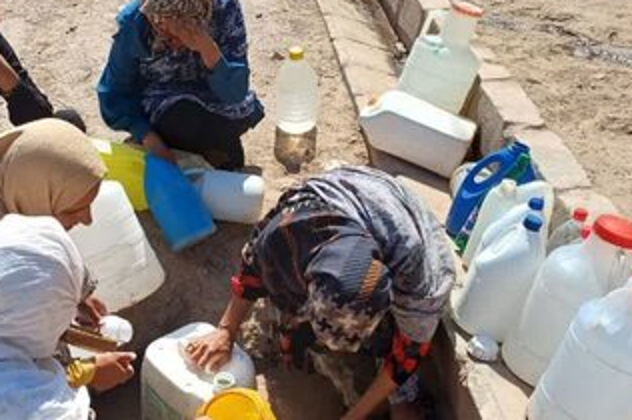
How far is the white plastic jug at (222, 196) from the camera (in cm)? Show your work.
Opposite edges: (193, 183), (265, 183)
True span: about 29.0 cm
Span in the image = 265 - 193 = 72 px
Focal length: about 920 px
Distance from the camera = focal length * true span / span in the image = 920 * 29.0 / 72 = 370.6 cm
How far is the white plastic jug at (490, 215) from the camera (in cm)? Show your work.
Opposite edges: (518, 186), (461, 258)
True span: about 32.0 cm
Span in the image = sqrt((518 - 461)^2 + (258 - 186)^2) = 92 px
Distance from the camera = focal length * true span / span in the image = 920 * 32.0 / 92 = 320.0 cm
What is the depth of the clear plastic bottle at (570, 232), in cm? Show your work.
Opposite edges: (548, 252), (589, 212)
True span: about 18.5 cm
Span in the image = sqrt((589 - 548)^2 + (252 - 212)^2) = 57 px
Distance from the camera = focal length * true span / span in the image = 920 * 18.5 / 57 = 298.6 cm
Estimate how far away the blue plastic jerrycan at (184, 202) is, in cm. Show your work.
Opposite edges: (149, 154), (197, 243)
True span: about 39.9 cm
Span in the image = sqrt((197 - 149)^2 + (243 - 154)^2) = 101 px
Distance from the camera = focal length * true span / span in the image = 920 * 39.9 / 101 = 363.4 cm
